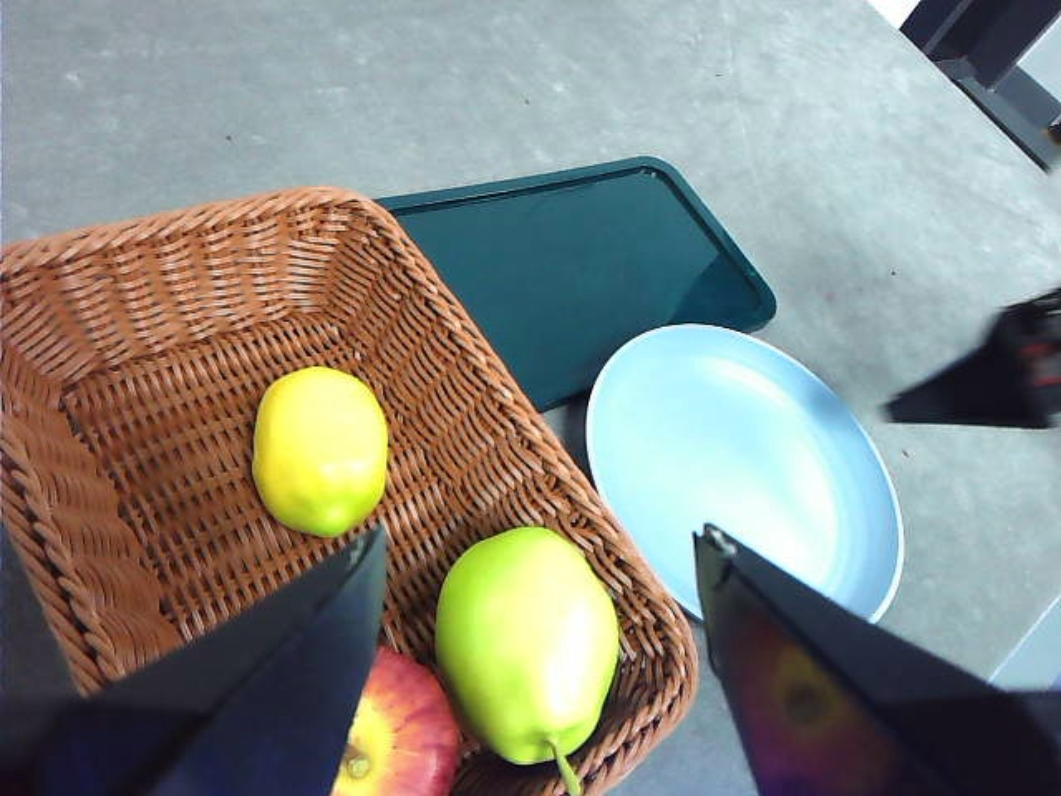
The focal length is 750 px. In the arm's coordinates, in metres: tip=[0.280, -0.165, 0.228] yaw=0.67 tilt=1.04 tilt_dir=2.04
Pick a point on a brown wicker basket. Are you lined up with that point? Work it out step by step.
Brown wicker basket: pixel (150, 330)
Going straight down, the gripper lands at: (369, 788)
Error right in the image ≈ -0.128 m
Error up in the image ≈ 0.178 m
Image right, in the arm's axes = (cos(yaw), sin(yaw)) = (cos(0.67), sin(0.67)) = (0.784, 0.621)
Image up, in the arm's axes = (-sin(yaw), cos(yaw)) = (-0.621, 0.784)
Move = error right · image right + error up · image up = -0.128 · (0.784, 0.621) + 0.178 · (-0.621, 0.784) = (-0.211, 0.060) m
Target = tip + move = (0.280, -0.165) + (-0.211, 0.060) = (0.069, -0.105) m
Distance to move = √((-0.211)² + 0.060²) = 0.219 m
Lined up (within 0.02 m)? 0.219 ≥ 0.02, so no
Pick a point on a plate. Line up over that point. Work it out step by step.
Plate: pixel (708, 427)
Going straight down, the gripper lands at: (369, 788)
Error right in the image ≈ 0.179 m
Error up in the image ≈ 0.208 m
Image right, in the arm's axes = (cos(yaw), sin(yaw)) = (cos(0.67), sin(0.67)) = (0.784, 0.621)
Image up, in the arm's axes = (-sin(yaw), cos(yaw)) = (-0.621, 0.784)
Move = error right · image right + error up · image up = 0.179 · (0.784, 0.621) + 0.208 · (-0.621, 0.784) = (0.011, 0.274) m
Target = tip + move = (0.280, -0.165) + (0.011, 0.274) = (0.291, 0.109) m
Distance to move = √(0.011² + 0.274²) = 0.274 m
Already lined up (within 0.02 m)? 0.274 ≥ 0.02, so no
